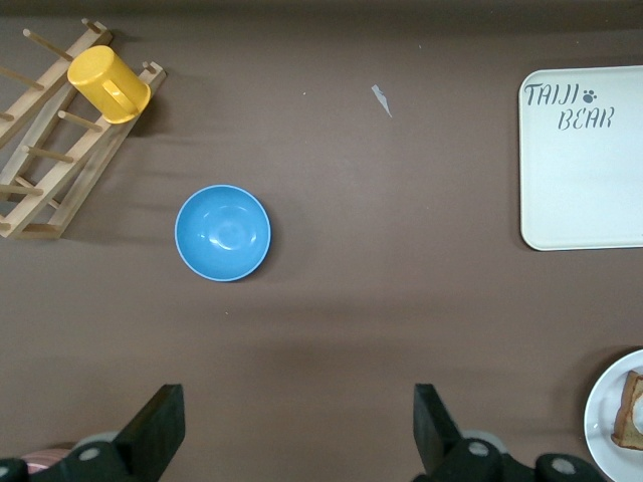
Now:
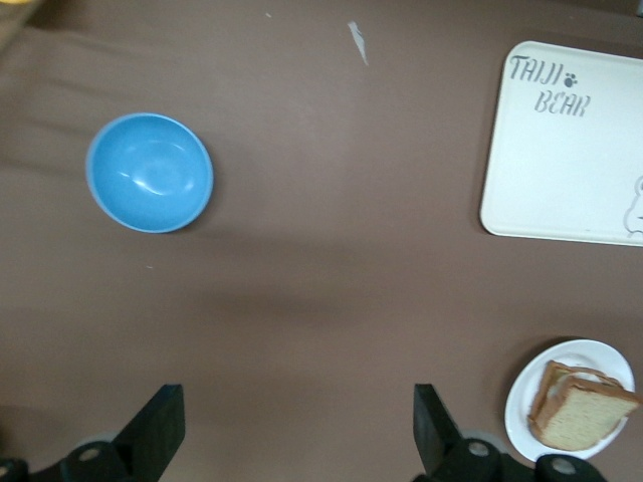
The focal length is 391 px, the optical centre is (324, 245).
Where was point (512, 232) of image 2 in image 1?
[559, 246]
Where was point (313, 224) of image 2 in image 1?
[363, 260]
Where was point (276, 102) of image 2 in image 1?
[318, 161]
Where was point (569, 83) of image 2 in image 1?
[588, 99]
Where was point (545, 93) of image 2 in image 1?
[565, 113]
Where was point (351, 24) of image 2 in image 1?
[373, 87]
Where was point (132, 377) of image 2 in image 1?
[218, 413]
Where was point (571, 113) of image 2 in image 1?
[597, 126]
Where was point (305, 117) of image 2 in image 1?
[344, 169]
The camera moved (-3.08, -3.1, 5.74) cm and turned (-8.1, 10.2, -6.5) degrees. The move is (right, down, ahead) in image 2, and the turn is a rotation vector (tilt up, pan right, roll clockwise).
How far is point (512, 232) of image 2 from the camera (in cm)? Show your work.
Match in image 1: (559, 246)
Lens distortion: small
With the camera's turn undone = (559, 246) rotated by (8.1, -10.2, 6.5) degrees = (475, 213)
Parallax in x = 475 − 512 = -37 px
Pixels from centre = 475 − 324 = 151 px
Depth = (focal length × move right − pixels from centre × move ahead) ÷ parallax = (391 × (-3.08) − 151 × 5.74) ÷ (-37) = (-1204.28 − 866.74) ÷ (-37) = -2071.02 ÷ (-37) = 56.0 cm
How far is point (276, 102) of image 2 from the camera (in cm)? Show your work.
Match in image 1: (318, 161)
Lens distortion: small
With the camera's turn undone = (318, 161) rotated by (8.1, -10.2, 6.5) degrees = (259, 95)
Parallax in x = 259 − 276 = -17 px
Pixels from centre = 259 − 324 = -65 px
Depth = (focal length × move right − pixels from centre × move ahead) ÷ parallax = (391 × (-3.08) − (-65) × 5.74) ÷ (-17) = (-1204.28 − (-373.1)) ÷ (-17) = -831.18 ÷ (-17) = 48.9 cm
